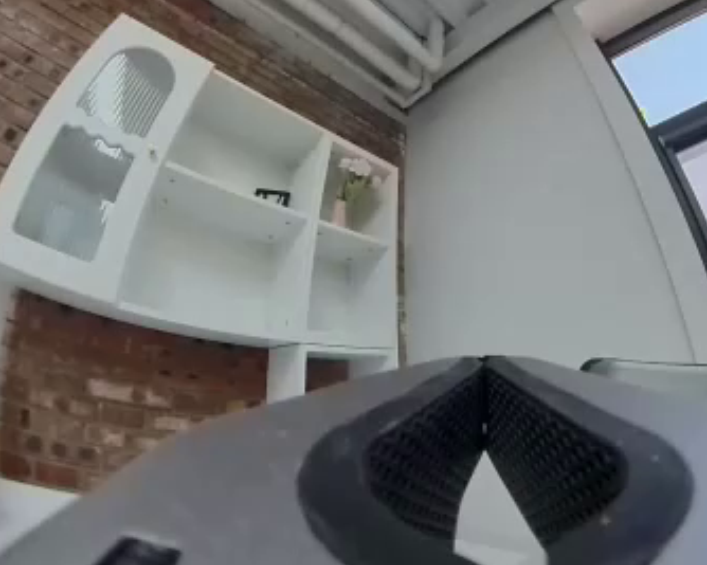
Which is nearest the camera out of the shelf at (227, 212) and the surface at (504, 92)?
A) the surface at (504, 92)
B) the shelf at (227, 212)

B

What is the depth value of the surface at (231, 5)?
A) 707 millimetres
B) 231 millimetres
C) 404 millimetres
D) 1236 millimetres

D

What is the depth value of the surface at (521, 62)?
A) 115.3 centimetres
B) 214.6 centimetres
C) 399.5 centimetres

A

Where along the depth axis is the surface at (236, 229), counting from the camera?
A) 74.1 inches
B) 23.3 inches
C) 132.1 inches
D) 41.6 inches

D

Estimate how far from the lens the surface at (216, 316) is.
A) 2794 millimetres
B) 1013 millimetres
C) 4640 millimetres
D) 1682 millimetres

B

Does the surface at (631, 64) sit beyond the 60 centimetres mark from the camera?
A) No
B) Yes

B

